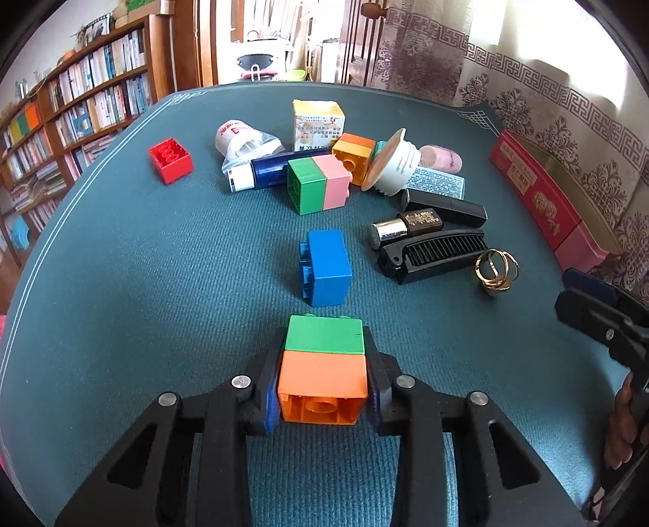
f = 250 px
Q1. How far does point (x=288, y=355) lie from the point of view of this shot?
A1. I'd estimate 8.9cm.

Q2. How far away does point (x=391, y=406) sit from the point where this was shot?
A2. 6.9cm from the camera.

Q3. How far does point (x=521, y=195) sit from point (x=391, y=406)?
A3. It comes to 33.9cm.

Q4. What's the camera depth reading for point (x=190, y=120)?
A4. 28.5cm or so.

